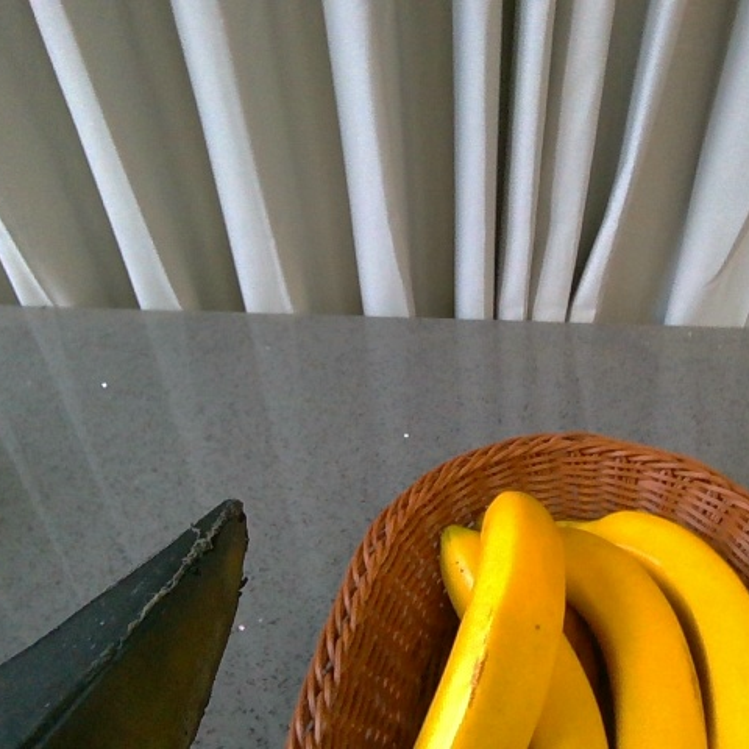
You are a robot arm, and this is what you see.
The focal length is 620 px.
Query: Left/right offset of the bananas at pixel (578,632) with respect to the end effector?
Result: 5.5 centimetres right
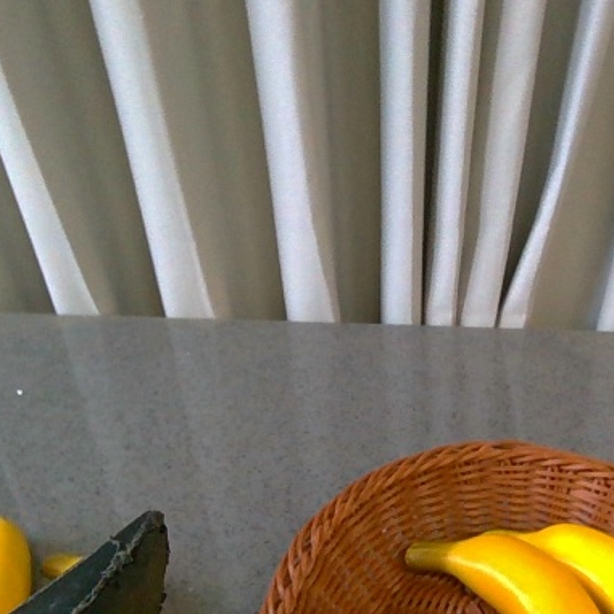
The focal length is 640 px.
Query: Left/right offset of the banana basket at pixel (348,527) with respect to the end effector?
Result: 2.6 centimetres left
